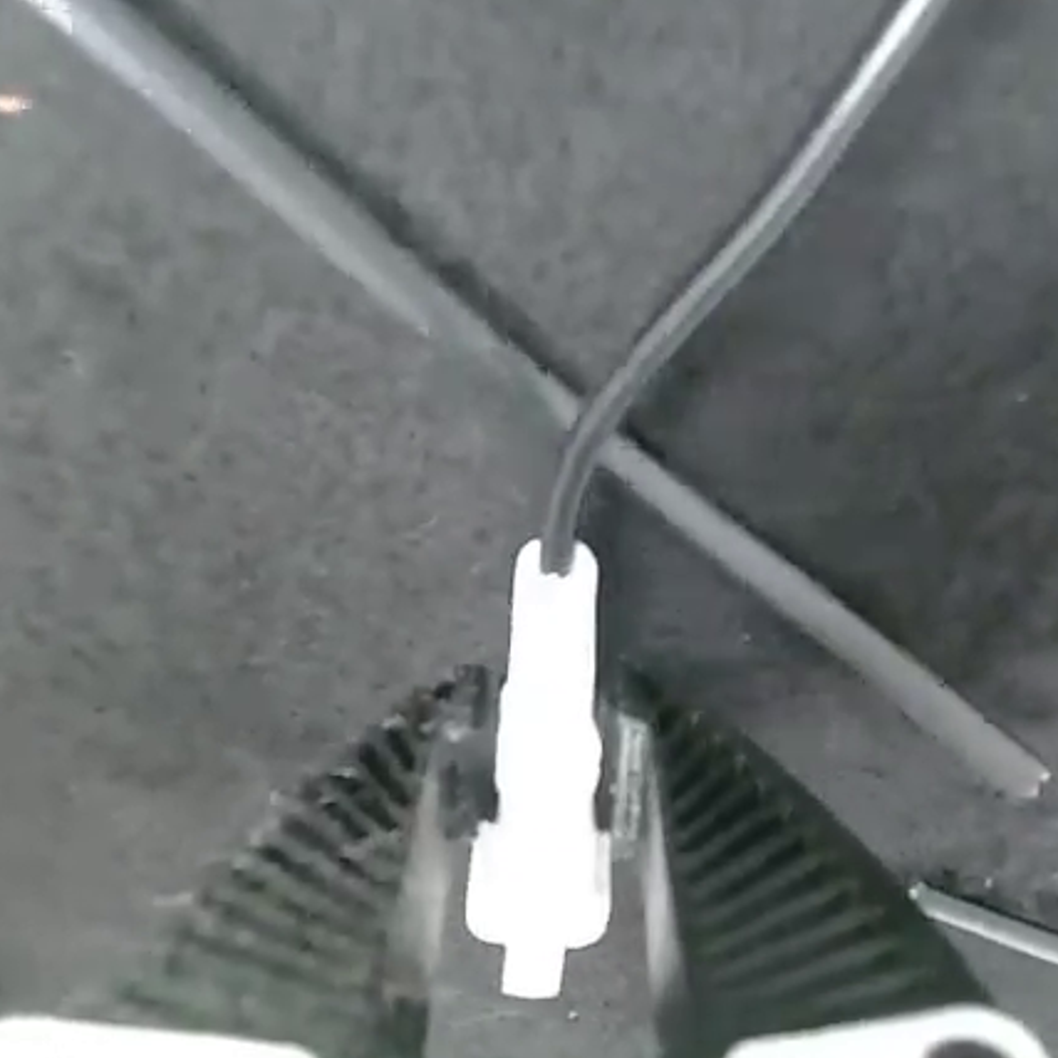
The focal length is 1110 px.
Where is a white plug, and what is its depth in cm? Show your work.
Location: (541, 801)
Edges: (535, 997), (549, 574)
Apparent size = √((549 - 535)² + (997 - 574)²) = 423 px
Physical size ≈ 4.8 cm
Depth = focal length · physical size / apparent size = 1110 · 4.8 / 423 = 12.6 cm
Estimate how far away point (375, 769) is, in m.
0.111
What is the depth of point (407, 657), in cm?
13.7
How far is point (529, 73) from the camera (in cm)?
9.5
